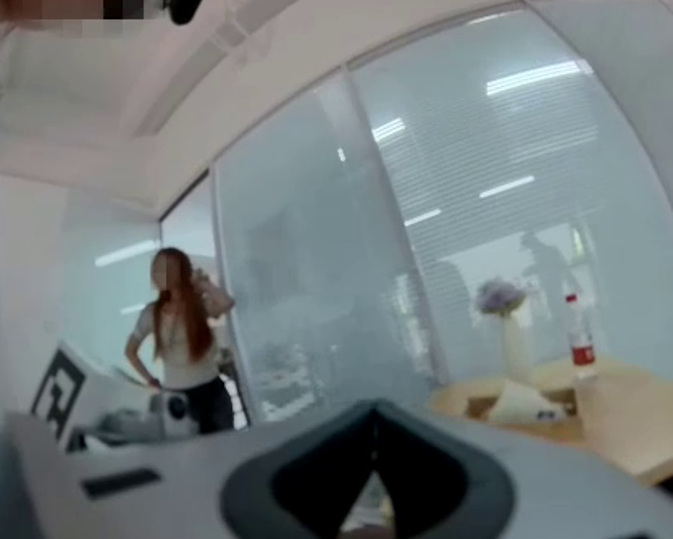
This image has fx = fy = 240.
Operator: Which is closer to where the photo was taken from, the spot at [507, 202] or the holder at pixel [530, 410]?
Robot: holder at pixel [530, 410]
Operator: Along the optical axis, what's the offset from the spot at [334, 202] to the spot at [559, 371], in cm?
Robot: -59.1
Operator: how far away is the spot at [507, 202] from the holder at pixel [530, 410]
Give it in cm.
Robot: 73.1
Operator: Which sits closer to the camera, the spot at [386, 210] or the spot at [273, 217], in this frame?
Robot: spot at [386, 210]
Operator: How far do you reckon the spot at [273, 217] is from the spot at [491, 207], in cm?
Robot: 102.5
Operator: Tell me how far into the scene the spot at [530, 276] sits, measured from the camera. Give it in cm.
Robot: 68.3
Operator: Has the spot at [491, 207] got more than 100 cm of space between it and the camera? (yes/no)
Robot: no
